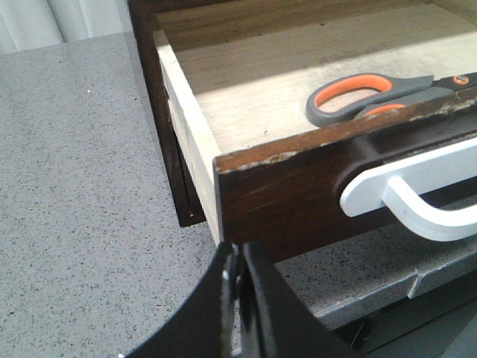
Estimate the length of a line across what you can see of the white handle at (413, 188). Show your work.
Physical size: about 3.6 cm
Opposite edges: (405, 159), (429, 240)
Apparent size = sqrt((429 - 405)^2 + (240 - 159)^2) = 84 px
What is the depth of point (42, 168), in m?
0.424
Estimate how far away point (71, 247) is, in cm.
34.1
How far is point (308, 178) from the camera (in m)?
0.157
